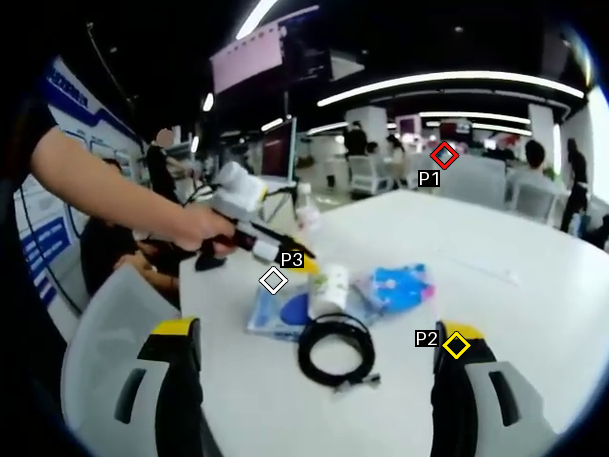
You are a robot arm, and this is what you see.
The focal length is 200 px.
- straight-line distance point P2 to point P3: 0.407 m.
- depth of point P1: 1.010 m.
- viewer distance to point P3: 0.438 m.
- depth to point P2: 0.061 m.
